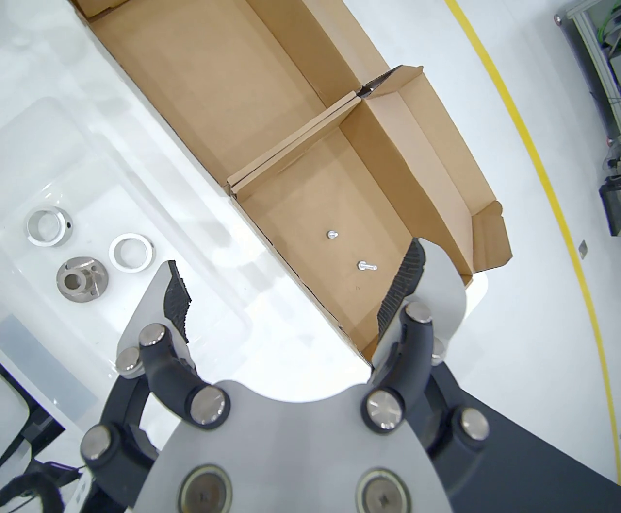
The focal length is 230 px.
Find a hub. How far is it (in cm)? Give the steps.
Position in the image: (80, 281)
Edges: (82, 256), (82, 302)
Size in the image = 302 - 256 = 46 px
Physical size ~ 5.5 cm
Distance from the camera = focal length * physical size / size in the image = 230 * 5.5 / 46 = 27.5 cm
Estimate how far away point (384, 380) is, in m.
0.07
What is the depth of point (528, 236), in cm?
142.3
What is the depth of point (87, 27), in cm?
26.7
